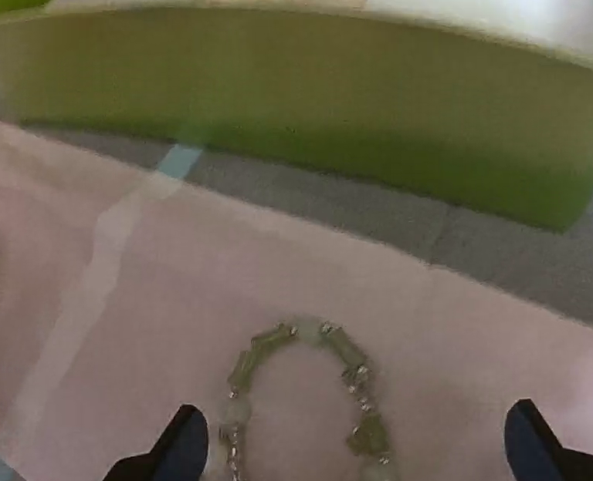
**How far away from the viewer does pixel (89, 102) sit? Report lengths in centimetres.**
18.4 cm

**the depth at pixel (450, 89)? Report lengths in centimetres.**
11.5 cm

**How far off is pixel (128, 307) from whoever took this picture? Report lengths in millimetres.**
158 mm

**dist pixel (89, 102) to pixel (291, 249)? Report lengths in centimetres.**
11.1 cm

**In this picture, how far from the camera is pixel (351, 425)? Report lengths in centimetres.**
12.7 cm

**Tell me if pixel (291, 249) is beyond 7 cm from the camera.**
Yes

